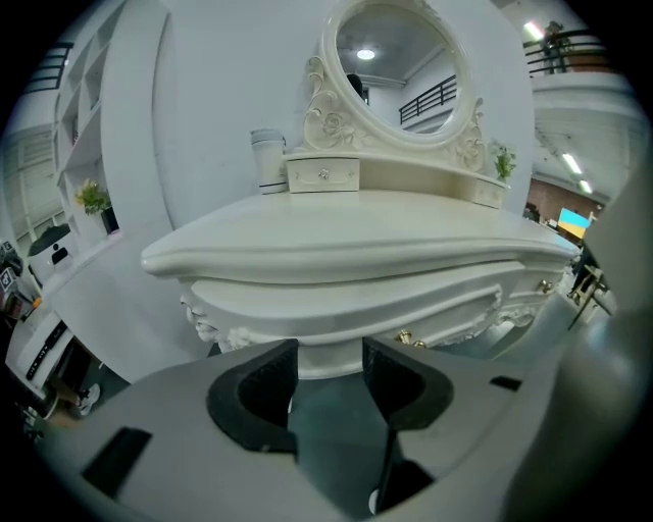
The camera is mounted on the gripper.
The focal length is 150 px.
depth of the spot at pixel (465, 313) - 0.116 meters
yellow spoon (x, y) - yellow spoon not found
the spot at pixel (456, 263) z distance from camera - 0.110 meters
